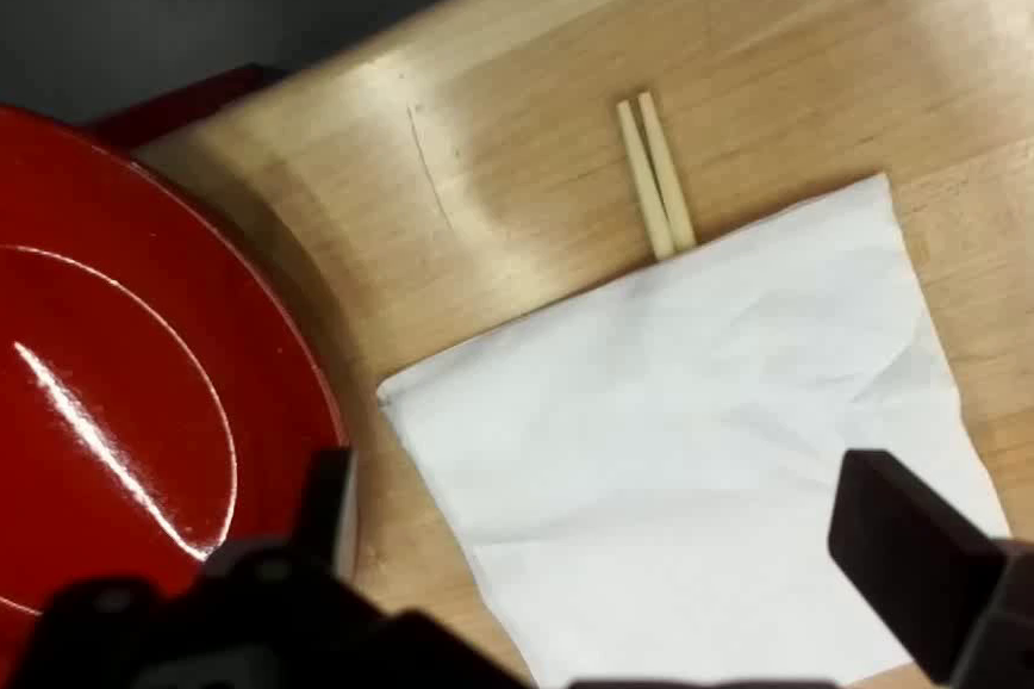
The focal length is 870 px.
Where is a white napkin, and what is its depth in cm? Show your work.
Location: (628, 433)
Endpoints: (478, 585), (955, 390)
Span in pixels = √((955 - 478)² + (585 - 390)²) = 515 px
Real span ≈ 16.7 cm
Depth = focal length · real span / span in pixels = 870 · 16.7 / 515 = 28.2 cm
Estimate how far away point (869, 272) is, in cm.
25.4
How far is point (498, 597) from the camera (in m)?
0.321
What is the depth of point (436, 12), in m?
0.255
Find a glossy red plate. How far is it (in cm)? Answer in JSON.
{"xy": [8, 403], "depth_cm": 34.1}
